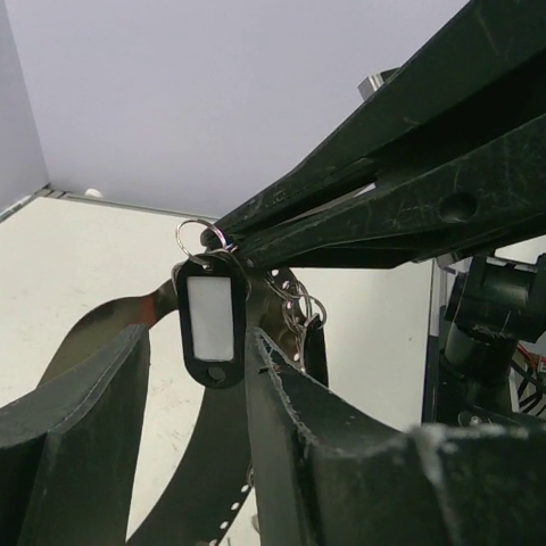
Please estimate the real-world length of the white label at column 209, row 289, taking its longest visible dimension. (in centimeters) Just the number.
2.8
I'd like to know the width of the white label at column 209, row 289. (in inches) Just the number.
0.5
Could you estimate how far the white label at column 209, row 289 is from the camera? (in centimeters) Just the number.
16.0
